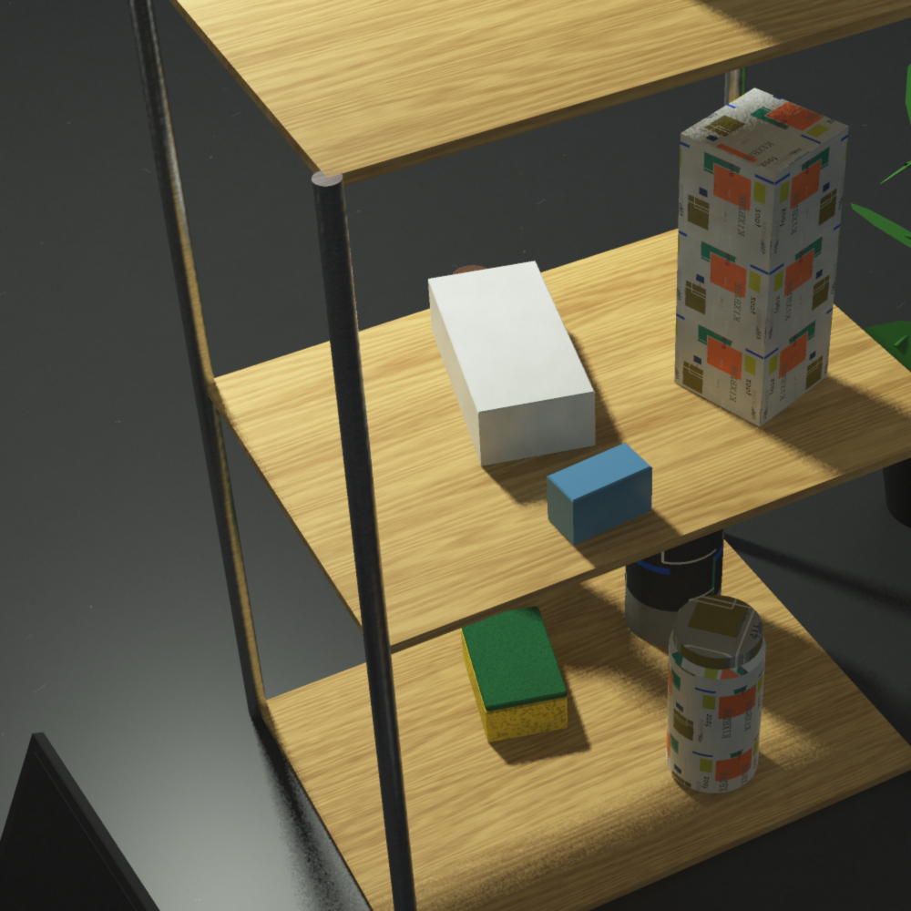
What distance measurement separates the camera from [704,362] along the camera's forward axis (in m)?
1.28

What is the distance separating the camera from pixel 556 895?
1393 mm

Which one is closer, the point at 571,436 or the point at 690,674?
the point at 571,436

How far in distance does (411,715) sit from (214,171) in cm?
84.8

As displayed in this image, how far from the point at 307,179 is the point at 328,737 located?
0.81 metres

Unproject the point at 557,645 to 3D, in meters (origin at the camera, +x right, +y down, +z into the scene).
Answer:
(0.081, 0.151, 1.580)

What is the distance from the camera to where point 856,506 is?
1700 millimetres

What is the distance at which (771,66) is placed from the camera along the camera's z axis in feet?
7.49

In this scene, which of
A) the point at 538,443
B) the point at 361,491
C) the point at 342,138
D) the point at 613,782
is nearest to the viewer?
the point at 342,138

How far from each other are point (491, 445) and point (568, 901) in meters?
0.35

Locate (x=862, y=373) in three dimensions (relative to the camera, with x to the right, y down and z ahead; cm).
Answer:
(26.9, -5.4, 131.6)

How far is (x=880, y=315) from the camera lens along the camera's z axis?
1.91m

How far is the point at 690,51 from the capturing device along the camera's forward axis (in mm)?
1015

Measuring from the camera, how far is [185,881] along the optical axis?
1.43 metres

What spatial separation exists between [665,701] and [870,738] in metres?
0.16

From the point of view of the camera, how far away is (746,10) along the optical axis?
1.05 m

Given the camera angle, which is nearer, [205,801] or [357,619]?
[357,619]
